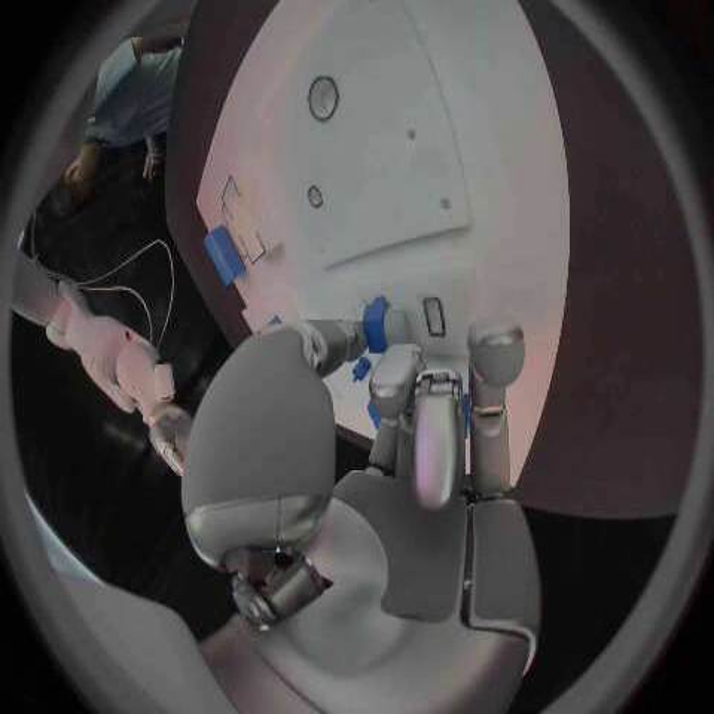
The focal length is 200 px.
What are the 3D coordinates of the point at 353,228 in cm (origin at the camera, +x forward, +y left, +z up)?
(11.9, 0.4, 6.6)

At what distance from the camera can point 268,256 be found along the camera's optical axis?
0.638 feet

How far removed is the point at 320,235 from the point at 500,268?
4.69 inches

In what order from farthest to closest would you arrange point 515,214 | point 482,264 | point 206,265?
1. point 206,265
2. point 482,264
3. point 515,214

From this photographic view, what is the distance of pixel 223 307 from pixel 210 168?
10.56 inches

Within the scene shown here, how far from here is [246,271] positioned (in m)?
0.238

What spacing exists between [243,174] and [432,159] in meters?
0.157

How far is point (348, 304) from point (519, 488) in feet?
0.845

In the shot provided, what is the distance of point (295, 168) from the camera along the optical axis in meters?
0.115

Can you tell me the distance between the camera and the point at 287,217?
14.9 cm

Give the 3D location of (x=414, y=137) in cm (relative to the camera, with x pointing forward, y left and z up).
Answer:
(7.2, -2.6, 8.3)

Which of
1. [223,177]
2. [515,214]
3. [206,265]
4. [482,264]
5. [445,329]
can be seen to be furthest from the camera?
[206,265]

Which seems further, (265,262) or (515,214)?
(265,262)

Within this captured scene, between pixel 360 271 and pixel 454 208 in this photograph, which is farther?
pixel 360 271

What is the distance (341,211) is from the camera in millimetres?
116

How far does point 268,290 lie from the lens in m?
0.230

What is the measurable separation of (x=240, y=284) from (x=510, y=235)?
1.064 ft

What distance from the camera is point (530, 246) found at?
73 millimetres

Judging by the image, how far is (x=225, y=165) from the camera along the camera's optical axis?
0.491ft

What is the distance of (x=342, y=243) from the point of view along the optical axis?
0.425 ft

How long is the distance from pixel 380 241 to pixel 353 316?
0.205ft

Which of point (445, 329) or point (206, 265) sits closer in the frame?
point (445, 329)

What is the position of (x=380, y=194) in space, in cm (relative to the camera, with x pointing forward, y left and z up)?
(9.7, -1.1, 7.2)
